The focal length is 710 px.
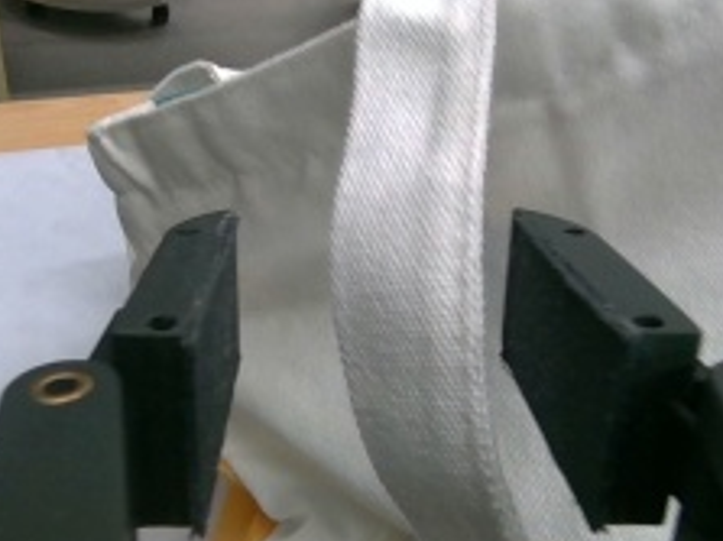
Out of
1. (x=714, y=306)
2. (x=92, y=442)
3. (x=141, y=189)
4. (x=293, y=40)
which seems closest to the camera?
(x=92, y=442)

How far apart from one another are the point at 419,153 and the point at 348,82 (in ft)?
0.165

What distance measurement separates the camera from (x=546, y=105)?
145 millimetres

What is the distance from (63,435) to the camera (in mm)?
60

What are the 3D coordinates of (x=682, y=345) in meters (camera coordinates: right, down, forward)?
(0.032, 0.007, 0.073)

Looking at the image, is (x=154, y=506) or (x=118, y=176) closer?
(x=154, y=506)

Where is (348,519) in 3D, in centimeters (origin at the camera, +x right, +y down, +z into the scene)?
(-0.4, 6.8, 19.8)

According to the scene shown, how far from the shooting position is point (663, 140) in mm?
140

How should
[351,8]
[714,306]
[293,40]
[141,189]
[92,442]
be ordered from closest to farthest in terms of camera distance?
[92,442], [714,306], [141,189], [293,40], [351,8]

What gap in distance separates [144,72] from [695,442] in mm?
1787

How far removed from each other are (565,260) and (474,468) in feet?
0.092

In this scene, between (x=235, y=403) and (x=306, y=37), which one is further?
(x=306, y=37)

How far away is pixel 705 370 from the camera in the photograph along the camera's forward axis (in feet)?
0.239

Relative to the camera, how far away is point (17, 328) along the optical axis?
1.039 feet

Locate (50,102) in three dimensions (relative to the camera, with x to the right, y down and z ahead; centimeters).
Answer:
(-22.5, -12.2, 48.5)

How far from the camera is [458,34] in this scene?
112 mm

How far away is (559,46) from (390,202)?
0.058 m

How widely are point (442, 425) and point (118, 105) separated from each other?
18.30 inches

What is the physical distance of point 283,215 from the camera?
0.183m

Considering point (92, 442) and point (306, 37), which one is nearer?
point (92, 442)

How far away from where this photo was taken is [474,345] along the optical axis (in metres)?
0.097

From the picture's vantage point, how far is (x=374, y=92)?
11.3 centimetres

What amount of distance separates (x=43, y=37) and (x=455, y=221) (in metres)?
1.936
